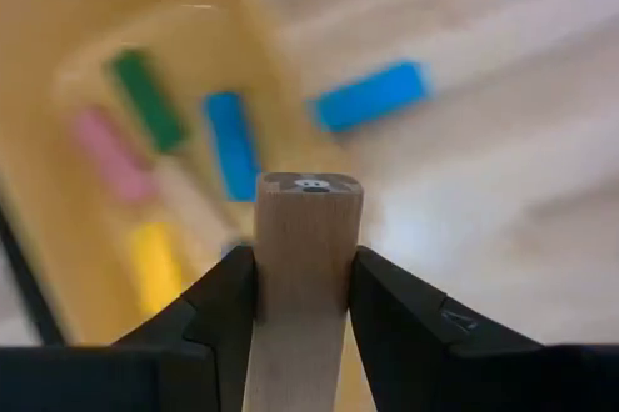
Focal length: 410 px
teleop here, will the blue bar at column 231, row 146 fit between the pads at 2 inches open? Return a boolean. true
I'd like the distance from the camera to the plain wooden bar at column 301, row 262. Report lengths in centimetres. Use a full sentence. The plain wooden bar at column 301, row 262 is at a depth of 9.5 centimetres.
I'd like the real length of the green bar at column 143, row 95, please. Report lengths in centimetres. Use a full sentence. At full length, the green bar at column 143, row 95 measures close to 7.8 centimetres.
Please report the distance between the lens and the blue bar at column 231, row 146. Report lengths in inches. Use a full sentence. Measured from the camera, the blue bar at column 231, row 146 is 11.0 inches away.
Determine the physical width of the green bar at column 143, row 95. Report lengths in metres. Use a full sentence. From the image, the width of the green bar at column 143, row 95 is estimated at 0.027 metres.
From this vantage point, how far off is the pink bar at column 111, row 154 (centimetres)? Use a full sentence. The pink bar at column 111, row 154 is at a depth of 29.8 centimetres.
